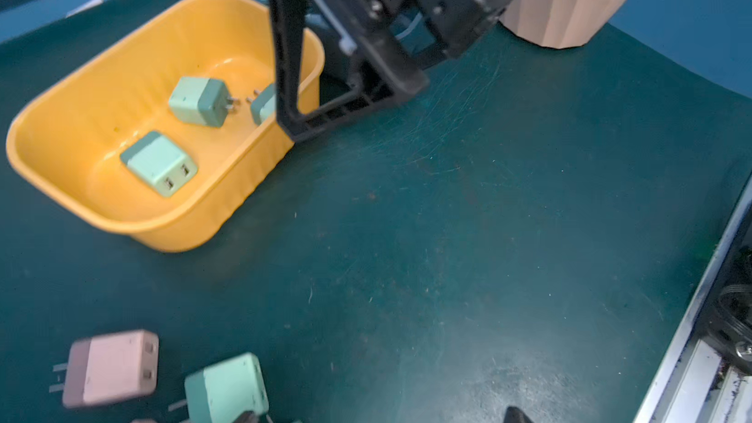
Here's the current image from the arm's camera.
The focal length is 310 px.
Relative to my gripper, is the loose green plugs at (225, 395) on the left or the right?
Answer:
It's left for the loose green plugs at (225, 395).
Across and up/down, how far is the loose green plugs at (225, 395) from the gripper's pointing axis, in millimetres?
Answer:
Move the gripper 102 millimeters to the left and 93 millimeters down.
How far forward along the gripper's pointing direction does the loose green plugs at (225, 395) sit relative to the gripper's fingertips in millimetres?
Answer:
The loose green plugs at (225, 395): 73 millimeters.
